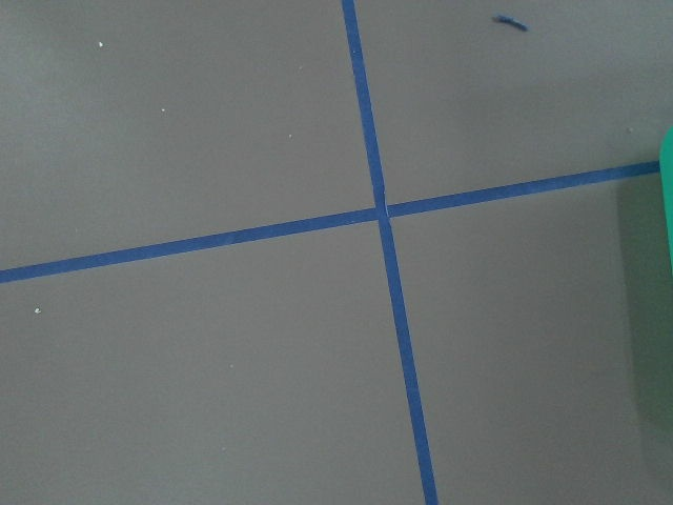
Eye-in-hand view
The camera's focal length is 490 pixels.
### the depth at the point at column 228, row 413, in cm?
Approximately 38.1 centimeters.

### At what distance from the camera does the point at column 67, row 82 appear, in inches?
I'd say 15.7 inches.

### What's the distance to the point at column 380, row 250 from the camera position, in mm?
Estimated at 387 millimeters.

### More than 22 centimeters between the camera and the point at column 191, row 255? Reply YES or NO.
YES

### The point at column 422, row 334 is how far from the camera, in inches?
Somewhere near 15.1 inches.

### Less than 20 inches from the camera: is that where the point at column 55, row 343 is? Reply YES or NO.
YES

